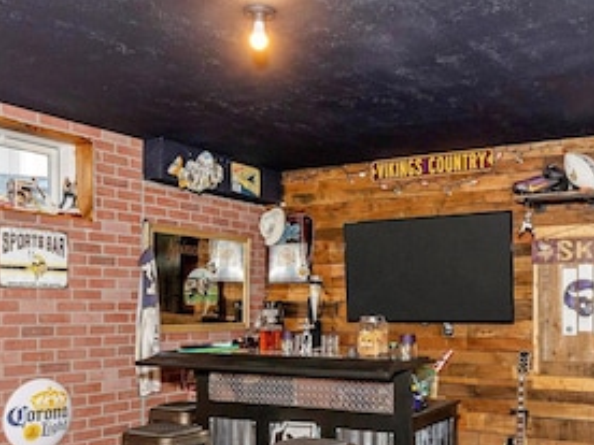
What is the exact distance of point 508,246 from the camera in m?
4.89

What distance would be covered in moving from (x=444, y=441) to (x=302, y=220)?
2.54 meters

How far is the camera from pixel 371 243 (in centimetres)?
542

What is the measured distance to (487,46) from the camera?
3074 mm

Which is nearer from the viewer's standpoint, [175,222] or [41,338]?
[41,338]

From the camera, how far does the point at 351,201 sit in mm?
5601

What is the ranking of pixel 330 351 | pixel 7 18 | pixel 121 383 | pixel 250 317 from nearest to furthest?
1. pixel 7 18
2. pixel 330 351
3. pixel 121 383
4. pixel 250 317

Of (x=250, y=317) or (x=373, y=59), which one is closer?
(x=373, y=59)

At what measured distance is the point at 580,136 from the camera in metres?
4.66

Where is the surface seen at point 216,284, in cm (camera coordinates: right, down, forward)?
(-58, 48, 543)

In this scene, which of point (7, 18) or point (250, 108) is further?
point (250, 108)

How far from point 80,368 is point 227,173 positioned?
1783mm

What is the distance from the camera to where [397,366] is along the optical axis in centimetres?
320

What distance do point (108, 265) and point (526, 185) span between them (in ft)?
9.07

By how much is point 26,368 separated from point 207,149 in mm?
1934

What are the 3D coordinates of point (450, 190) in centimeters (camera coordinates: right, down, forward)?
(113, -22, 517)

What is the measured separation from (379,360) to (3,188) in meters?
2.33

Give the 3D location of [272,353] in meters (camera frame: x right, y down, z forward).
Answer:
(-0.12, 0.72, 3.86)

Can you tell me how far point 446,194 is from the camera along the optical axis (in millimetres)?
5186

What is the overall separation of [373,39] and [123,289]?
8.21 ft

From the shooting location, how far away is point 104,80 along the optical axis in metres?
3.72

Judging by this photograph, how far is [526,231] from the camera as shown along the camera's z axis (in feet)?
15.8

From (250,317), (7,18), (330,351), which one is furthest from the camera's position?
(250,317)
